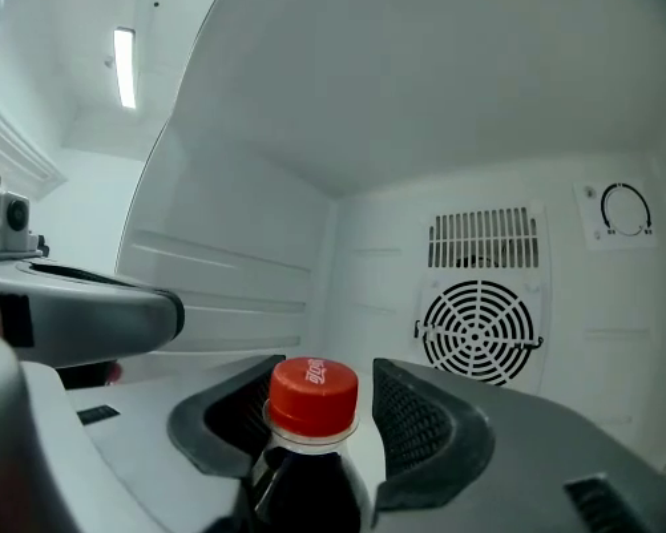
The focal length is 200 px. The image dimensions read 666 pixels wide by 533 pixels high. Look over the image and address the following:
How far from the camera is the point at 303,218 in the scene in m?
0.233

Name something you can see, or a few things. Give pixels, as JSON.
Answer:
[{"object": "soda bottle", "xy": [307, 487]}]

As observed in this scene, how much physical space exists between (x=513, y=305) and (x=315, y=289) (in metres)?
0.206

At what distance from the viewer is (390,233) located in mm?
214

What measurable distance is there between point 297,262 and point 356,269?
0.071 meters

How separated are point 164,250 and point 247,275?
81mm

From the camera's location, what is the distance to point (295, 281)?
0.232m

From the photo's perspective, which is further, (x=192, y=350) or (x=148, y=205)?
(x=192, y=350)

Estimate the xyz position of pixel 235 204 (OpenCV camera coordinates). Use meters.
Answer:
(-0.095, -0.061, 0.178)

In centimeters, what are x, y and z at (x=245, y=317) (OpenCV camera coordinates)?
(-9.0, 5.2, 19.3)

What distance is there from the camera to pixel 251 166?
184 millimetres

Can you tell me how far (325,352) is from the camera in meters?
0.247

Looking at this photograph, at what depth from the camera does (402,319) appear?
0.193 meters

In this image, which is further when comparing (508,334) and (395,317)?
(395,317)

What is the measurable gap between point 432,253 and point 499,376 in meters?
0.125

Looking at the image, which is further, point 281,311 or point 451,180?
point 281,311

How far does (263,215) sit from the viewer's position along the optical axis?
20.0cm

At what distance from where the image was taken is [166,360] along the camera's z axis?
0.477 feet
